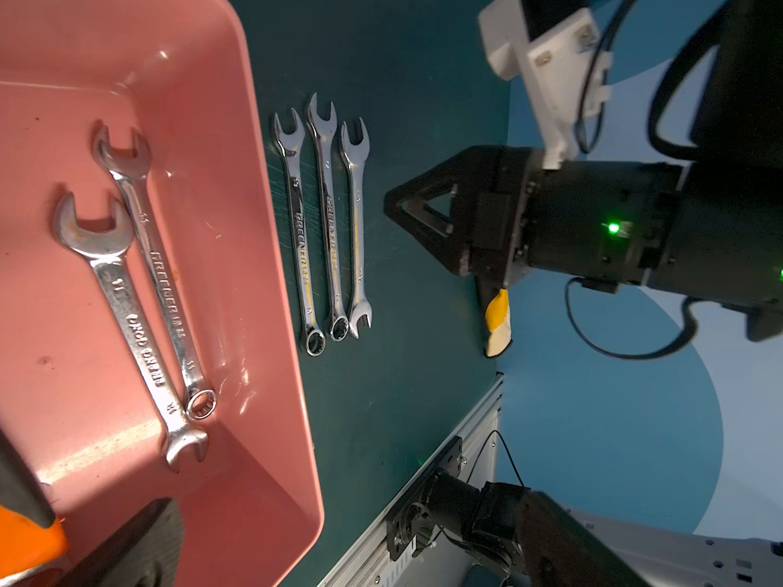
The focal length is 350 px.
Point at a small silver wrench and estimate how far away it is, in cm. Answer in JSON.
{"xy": [291, 142], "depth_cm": 23.3}
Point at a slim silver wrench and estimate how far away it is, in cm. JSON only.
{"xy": [325, 127], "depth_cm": 25.3}
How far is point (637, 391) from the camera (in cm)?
55.5
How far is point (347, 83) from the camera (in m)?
0.27
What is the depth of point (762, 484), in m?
0.49
